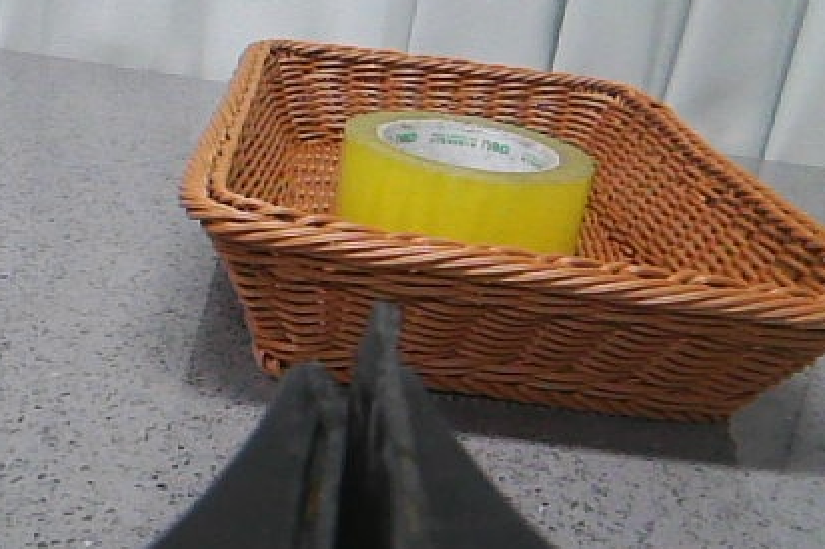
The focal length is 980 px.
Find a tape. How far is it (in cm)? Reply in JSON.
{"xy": [431, 175], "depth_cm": 38.7}
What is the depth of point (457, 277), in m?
0.30
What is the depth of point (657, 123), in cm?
54.2
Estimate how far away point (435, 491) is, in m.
0.08
